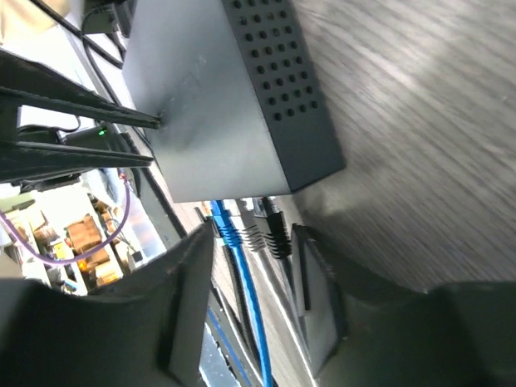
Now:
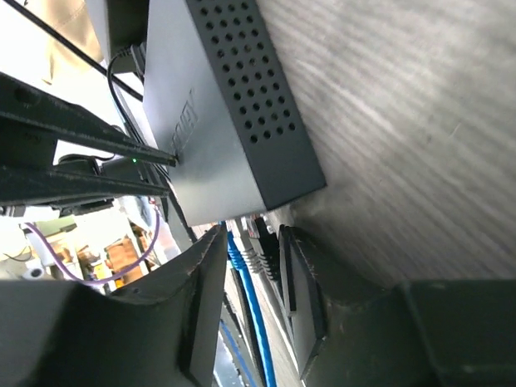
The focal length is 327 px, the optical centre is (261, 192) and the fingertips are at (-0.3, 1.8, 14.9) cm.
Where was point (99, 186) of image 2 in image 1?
[79, 160]
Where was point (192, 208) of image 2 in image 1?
[181, 185]
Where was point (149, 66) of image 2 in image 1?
[137, 29]
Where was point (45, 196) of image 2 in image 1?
[20, 174]
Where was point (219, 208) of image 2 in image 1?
[221, 187]
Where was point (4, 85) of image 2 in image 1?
out of view
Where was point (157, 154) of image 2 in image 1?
[139, 117]
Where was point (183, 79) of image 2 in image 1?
[185, 46]
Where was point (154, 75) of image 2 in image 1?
[142, 39]
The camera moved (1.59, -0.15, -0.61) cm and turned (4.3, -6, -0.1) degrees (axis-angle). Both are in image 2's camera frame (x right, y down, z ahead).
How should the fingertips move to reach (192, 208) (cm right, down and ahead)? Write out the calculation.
Match in image 1: (181, 185)
Lens distortion: small
Without the rotation = (181, 185) rotated by (-4.3, 6, 0.1) degrees = (216, 209)
Shift in x = 216 - 192 = 24 px
Pixels from centre = 216 - 261 = -45 px
Depth = (focal length * move right - pixels from centre * move ahead) / shift = (327 * 1.59 - (-45) * (-0.61)) / 24 = (519.93 - 27.45) / 24 = 492.48 / 24 = 20.5 cm
Right of the camera = (x - centre x) * depth / focal length = (192 - 261) * 20.5 / 327 = -4.3 cm
Down from the camera = (y - centre y) * depth / focal length = (208 - 192) * 20.5 / 327 = 1.0 cm
Offset = (right, down, depth) - fingertips = (-4.3, 1.0, 20.5) - (-0.3, 1.8, 14.9) = (-4.0, -0.8, 5.6) cm
Would closing now pinch that exact spot? no
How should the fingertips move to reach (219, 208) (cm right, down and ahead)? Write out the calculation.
Match in image 1: (221, 187)
Lens distortion: small
Without the rotation = (221, 187) rotated by (-4.3, 6, 0.1) degrees = (255, 211)
Shift in x = 255 - 219 = 36 px
Pixels from centre = 255 - 261 = -6 px
Depth = (focal length * move right - pixels from centre * move ahead) / shift = (327 * 1.59 - (-6) * (-0.61)) / 36 = (519.93 - 3.66) / 36 = 516.27 / 36 = 14.3 cm
Right of the camera = (x - centre x) * depth / focal length = (219 - 261) * 14.3 / 327 = -1.8 cm
Down from the camera = (y - centre y) * depth / focal length = (208 - 192) * 14.3 / 327 = 0.7 cm
Offset = (right, down, depth) - fingertips = (-1.8, 0.7, 14.3) - (-0.3, 1.8, 14.9) = (-1.5, -1.1, -0.6) cm
Would closing now pinch that exact spot? maybe
